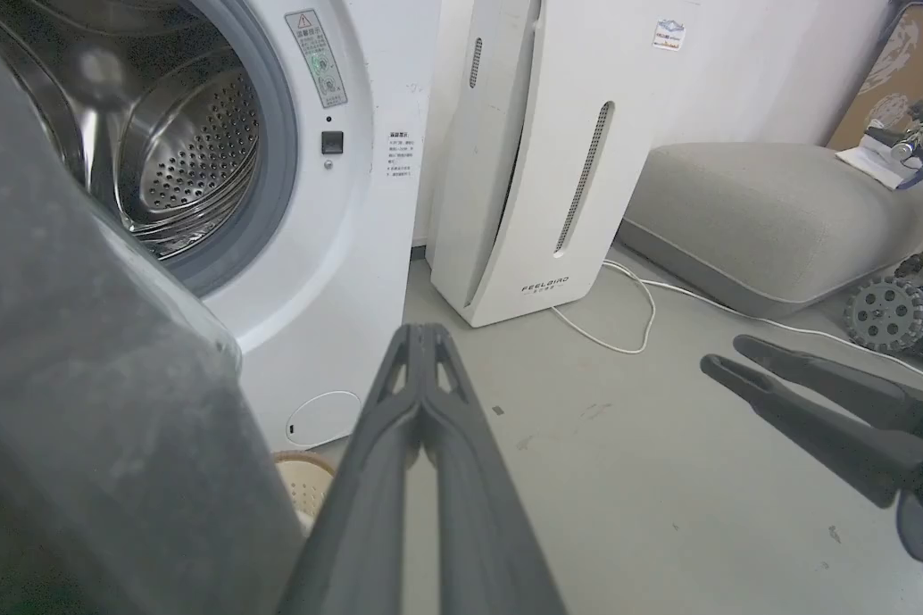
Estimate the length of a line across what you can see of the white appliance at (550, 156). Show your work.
Physical size ~ 40.2 cm
Edge pixels: (448, 135), (638, 175)
Size in pixels = sqrt((638 - 448)**2 + (175 - 135)**2) = 194 px
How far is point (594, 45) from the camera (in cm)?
66.9
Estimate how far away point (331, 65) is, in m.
0.390
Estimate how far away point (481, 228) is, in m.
0.891
